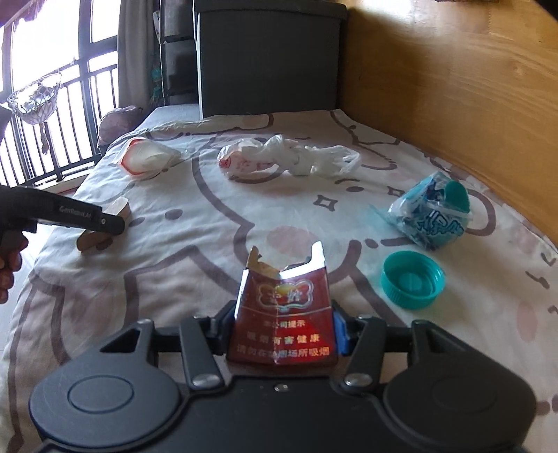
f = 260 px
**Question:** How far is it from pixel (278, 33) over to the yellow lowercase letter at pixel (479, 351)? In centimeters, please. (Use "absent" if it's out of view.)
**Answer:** absent

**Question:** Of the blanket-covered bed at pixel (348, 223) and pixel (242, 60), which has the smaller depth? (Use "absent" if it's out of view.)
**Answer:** the blanket-covered bed at pixel (348, 223)

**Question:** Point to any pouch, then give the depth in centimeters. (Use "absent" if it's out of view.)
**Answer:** (146, 158), 33.2 cm

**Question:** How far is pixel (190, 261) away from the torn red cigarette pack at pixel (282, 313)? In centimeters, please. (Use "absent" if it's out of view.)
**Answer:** 11.2 cm

